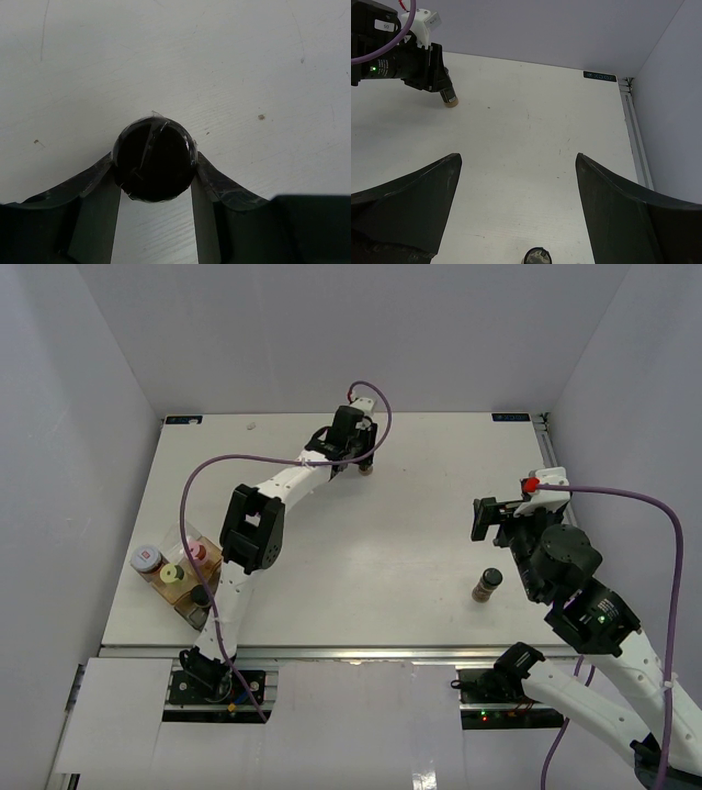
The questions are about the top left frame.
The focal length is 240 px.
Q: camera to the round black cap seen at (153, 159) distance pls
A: About 11.8 cm
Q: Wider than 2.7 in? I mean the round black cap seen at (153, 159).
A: No
